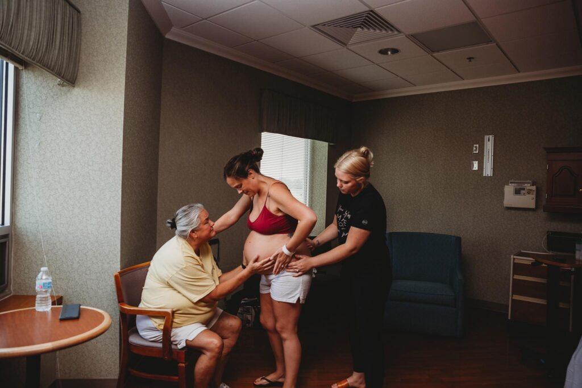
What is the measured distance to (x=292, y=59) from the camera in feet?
14.3

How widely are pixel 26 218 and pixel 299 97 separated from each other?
10.9 ft

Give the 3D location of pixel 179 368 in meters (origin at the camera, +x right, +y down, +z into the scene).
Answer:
(-0.63, 0.99, 2.27)

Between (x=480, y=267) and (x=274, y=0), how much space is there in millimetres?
3876

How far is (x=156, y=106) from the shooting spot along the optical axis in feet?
10.9

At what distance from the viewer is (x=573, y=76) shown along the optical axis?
14.1 ft

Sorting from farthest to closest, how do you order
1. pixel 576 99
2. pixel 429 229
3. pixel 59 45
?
pixel 429 229 > pixel 576 99 > pixel 59 45

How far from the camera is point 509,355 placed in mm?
3459

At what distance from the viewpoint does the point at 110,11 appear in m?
2.54

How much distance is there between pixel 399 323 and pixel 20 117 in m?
3.57

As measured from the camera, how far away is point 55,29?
7.27ft

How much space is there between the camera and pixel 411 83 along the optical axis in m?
5.12

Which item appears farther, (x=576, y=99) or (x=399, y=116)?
(x=399, y=116)

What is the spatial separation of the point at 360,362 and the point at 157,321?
1.38 m

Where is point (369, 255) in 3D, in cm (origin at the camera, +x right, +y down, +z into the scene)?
(47, 37, 240)

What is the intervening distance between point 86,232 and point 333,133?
3.71 metres

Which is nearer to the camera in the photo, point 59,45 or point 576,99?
point 59,45

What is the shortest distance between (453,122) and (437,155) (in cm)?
46

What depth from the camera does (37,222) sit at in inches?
98.8

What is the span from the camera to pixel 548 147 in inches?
160

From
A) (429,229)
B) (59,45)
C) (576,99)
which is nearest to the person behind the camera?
(59,45)

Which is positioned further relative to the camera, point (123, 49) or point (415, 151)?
point (415, 151)

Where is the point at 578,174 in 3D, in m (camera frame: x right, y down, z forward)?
(2.84, -0.20, 3.96)
